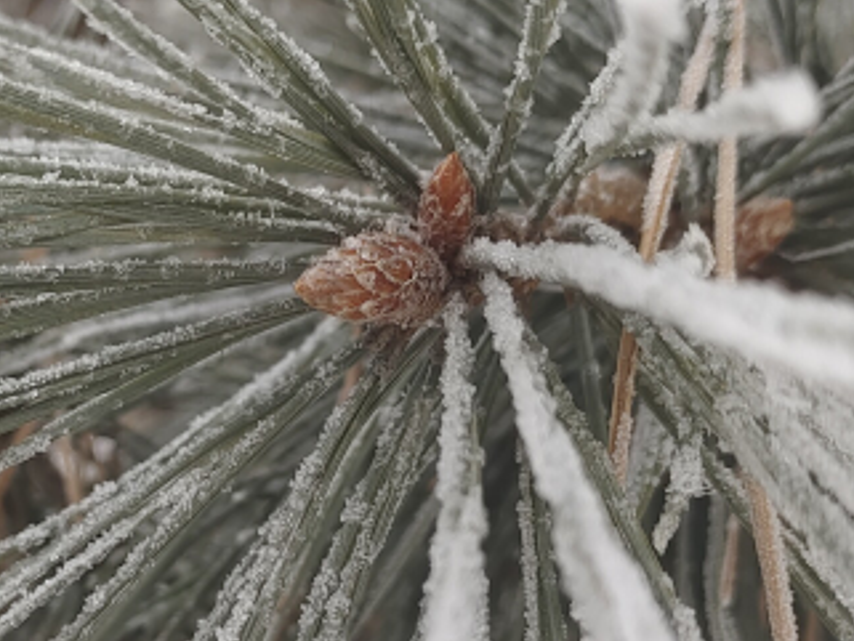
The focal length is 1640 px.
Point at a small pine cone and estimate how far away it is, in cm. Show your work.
Location: (379, 280)
Edge pixels: (293, 285), (450, 280)
Apparent size = sqrt((450 - 293)**2 + (285 - 280)**2) = 157 px
True size ~ 1.6 cm
Distance = focal length * true size / apparent size = 1640 * 1.6 / 157 = 16.7 cm
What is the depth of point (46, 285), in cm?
17.5
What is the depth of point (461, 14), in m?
0.223
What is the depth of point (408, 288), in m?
0.168
